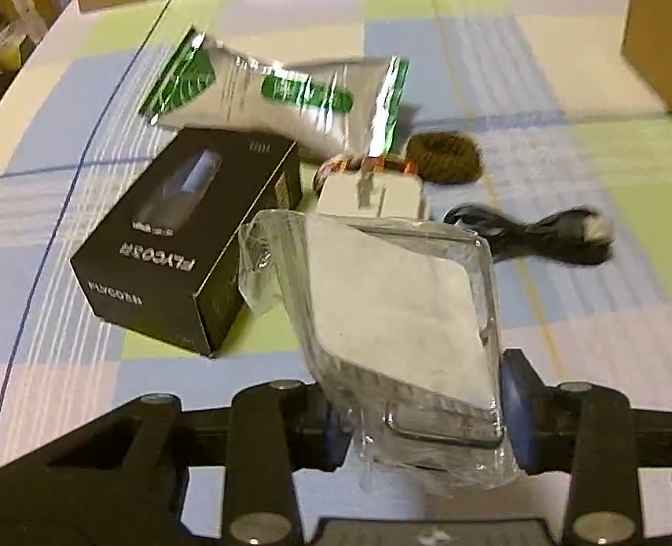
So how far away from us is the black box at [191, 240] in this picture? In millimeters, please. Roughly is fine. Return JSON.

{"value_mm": 279}

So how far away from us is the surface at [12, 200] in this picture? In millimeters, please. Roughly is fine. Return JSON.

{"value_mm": 385}

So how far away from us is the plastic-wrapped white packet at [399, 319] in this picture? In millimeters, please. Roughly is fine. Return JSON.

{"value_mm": 142}

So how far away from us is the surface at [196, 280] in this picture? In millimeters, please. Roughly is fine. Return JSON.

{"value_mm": 262}

